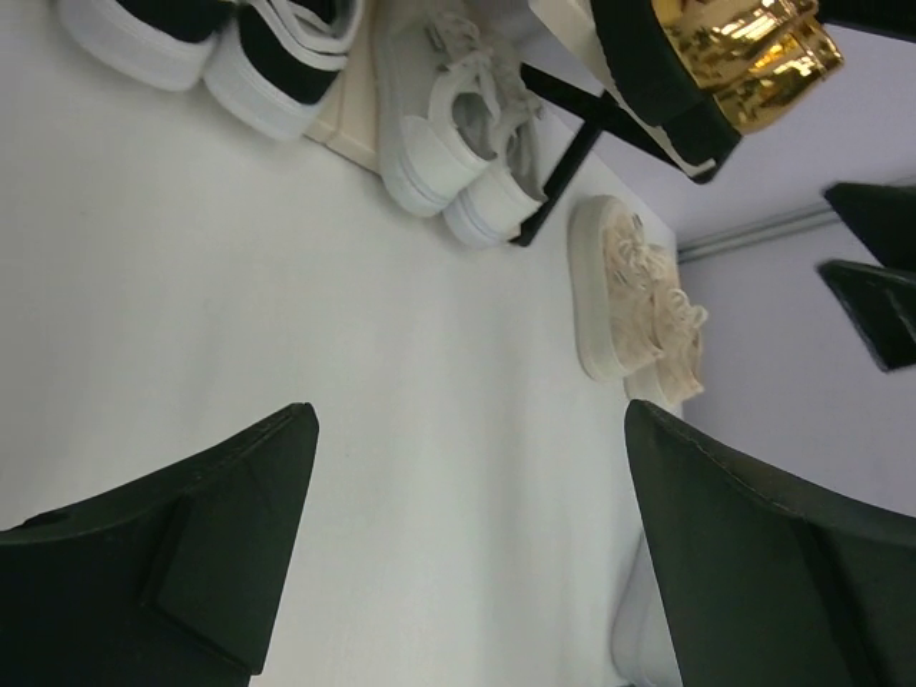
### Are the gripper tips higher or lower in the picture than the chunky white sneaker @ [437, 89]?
Lower.

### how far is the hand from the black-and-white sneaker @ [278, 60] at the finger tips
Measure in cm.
28.8 cm.

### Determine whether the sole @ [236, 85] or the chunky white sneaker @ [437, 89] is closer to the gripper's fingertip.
The sole.

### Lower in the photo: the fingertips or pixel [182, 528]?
Pixel [182, 528].

